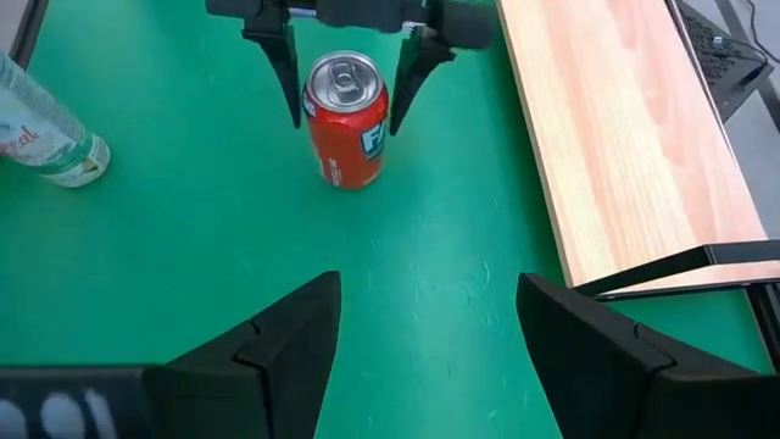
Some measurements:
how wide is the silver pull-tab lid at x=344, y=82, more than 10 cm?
No.
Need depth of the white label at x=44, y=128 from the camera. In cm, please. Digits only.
29.7
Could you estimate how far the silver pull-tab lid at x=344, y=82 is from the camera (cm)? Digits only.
28.9
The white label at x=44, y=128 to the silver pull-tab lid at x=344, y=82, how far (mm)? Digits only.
231
